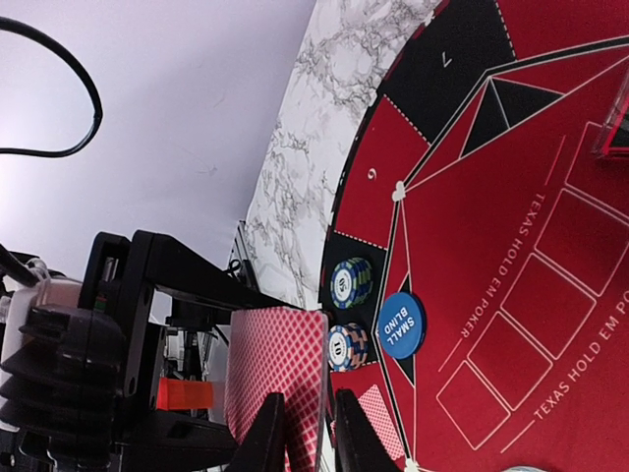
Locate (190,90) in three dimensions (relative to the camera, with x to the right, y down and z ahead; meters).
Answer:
(-0.207, -0.253, 0.546)

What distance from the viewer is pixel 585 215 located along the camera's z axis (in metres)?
0.123

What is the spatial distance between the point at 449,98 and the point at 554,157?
0.318 feet

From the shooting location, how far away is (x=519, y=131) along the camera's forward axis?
162 millimetres

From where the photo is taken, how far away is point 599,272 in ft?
0.374

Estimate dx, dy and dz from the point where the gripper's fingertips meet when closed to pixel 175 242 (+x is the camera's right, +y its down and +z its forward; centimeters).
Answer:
(-5.6, -4.8, 4.2)

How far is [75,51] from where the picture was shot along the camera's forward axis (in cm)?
43.5

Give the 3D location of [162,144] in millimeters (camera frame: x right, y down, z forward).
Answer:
(-271, -168, 586)

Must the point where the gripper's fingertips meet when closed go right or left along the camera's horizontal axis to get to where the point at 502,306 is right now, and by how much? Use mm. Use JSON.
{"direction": "right", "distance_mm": 106}

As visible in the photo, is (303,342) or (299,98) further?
(299,98)

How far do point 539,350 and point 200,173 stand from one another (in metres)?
0.628

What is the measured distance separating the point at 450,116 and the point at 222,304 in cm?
19.1

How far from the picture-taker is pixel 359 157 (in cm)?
31.7

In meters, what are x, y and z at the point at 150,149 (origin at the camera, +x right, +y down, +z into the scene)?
(-0.295, -0.158, 0.585)

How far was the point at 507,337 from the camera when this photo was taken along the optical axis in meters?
0.155

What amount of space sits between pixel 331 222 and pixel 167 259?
0.767 ft

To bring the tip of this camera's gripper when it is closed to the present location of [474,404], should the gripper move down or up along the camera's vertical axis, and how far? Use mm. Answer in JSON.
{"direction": "down", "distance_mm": 48}

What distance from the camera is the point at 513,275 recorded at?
0.159m

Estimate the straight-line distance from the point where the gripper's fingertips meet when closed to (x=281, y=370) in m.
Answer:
0.016

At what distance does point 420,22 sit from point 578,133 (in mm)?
187

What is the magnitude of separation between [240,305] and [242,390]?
3.8cm

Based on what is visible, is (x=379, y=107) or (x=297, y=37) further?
(x=297, y=37)

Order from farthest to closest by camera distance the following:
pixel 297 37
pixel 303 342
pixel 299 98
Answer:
pixel 297 37 → pixel 299 98 → pixel 303 342

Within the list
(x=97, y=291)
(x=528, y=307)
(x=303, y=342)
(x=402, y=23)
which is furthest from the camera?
(x=402, y=23)

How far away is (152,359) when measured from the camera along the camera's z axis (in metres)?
0.157

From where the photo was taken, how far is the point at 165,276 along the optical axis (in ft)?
0.431

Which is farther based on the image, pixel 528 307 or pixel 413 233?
pixel 413 233
